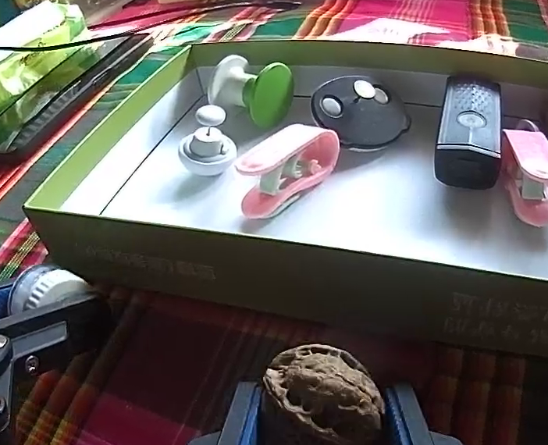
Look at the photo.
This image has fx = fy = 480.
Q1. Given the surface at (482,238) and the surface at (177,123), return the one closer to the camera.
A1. surface at (482,238)

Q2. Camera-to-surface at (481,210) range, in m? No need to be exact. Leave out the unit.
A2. 0.18

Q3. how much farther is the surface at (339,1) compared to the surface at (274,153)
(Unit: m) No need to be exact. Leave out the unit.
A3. 0.21

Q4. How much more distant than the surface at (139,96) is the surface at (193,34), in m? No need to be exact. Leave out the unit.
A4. 0.15

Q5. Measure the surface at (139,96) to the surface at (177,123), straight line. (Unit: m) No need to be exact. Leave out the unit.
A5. 0.04

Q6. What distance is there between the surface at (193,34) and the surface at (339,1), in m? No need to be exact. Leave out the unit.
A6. 0.13

